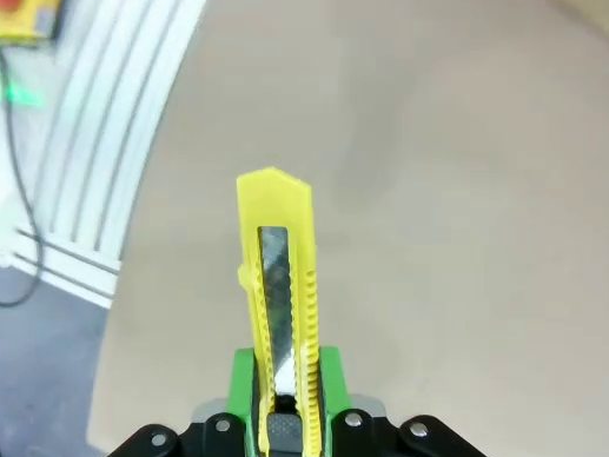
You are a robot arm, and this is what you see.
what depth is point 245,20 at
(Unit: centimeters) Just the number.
25.4
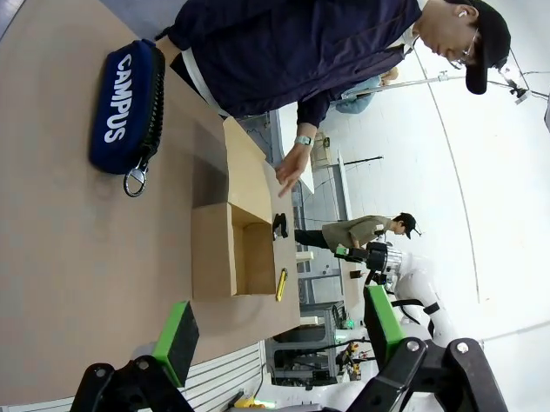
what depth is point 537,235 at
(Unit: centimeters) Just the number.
326.7
